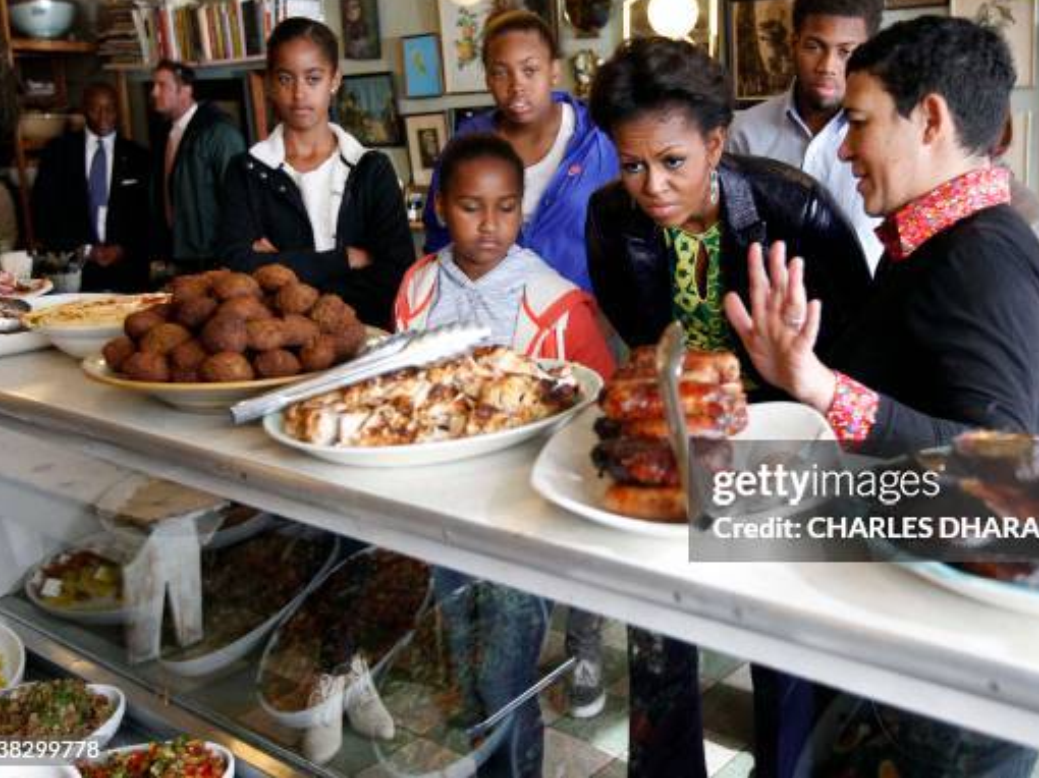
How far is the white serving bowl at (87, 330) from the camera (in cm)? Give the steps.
Edge pixels: (26, 323), (165, 294)
True size: about 27.1 cm
Size in the image = sqrt((165 - 26)^2 + (323 - 294)^2) = 142 px
Focal length: about 1030 px
Distance from the camera = focal length * true size / size in the image = 1030 * 27.1 / 142 = 196.6 cm
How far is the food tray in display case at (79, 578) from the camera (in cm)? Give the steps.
Edge pixels: (23, 584), (122, 584)
True size: about 22.9 cm
Size in the image = 122 - 23 = 99 px
Distance from the camera = focal length * true size / size in the image = 1030 * 22.9 / 99 = 238.3 cm
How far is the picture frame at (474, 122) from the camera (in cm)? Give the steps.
Edge pixels: (450, 116), (493, 109)
True size: about 24.4 cm
Size in the image = sqrt((493 - 450)^2 + (116 - 109)^2) = 44 px
Distance from the camera = focal length * true size / size in the image = 1030 * 24.4 / 44 = 571.2 cm
